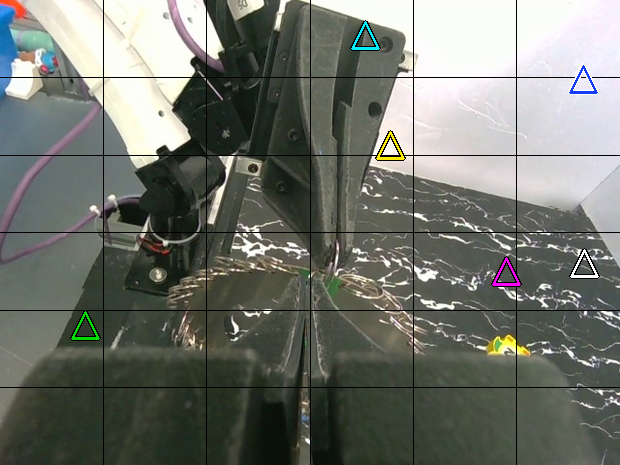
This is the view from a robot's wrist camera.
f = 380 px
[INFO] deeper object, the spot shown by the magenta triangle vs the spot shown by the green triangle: the spot shown by the magenta triangle
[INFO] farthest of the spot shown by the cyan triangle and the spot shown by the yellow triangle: the spot shown by the yellow triangle
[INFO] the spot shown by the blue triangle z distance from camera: 63.2 centimeters
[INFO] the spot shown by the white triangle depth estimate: 68.7 centimeters
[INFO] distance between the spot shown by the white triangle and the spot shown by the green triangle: 79.7 centimeters
